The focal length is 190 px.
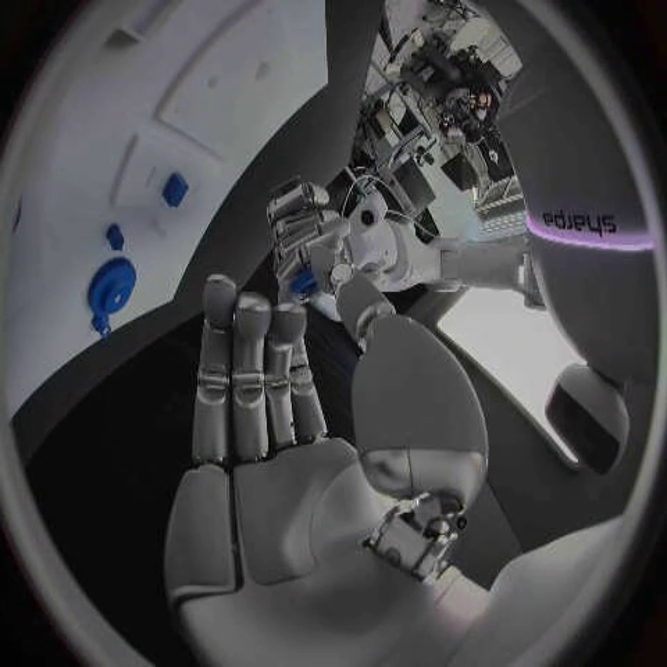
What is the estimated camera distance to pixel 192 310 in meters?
0.409

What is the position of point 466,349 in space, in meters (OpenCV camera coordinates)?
(1.591, 0.153, 1.816)

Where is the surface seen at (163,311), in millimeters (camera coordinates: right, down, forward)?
(-312, -32, 275)

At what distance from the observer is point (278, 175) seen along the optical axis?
0.298 m

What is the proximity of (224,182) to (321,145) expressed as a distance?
9.23 inches

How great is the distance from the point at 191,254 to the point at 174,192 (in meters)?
0.156

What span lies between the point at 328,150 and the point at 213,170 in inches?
12.24

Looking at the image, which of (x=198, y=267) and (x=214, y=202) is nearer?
(x=214, y=202)

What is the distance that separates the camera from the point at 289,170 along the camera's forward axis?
31.3cm

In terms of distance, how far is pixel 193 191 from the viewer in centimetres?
15.7

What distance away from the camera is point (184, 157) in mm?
112

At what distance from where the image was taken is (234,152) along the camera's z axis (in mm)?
164

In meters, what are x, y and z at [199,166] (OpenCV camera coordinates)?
(-0.131, -0.137, 0.136)

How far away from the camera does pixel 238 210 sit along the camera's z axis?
0.280m

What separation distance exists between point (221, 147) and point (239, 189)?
100 millimetres

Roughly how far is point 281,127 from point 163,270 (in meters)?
0.229

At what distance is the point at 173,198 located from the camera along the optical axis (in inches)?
4.64

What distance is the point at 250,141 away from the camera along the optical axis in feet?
0.561

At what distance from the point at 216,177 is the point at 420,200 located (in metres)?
1.469
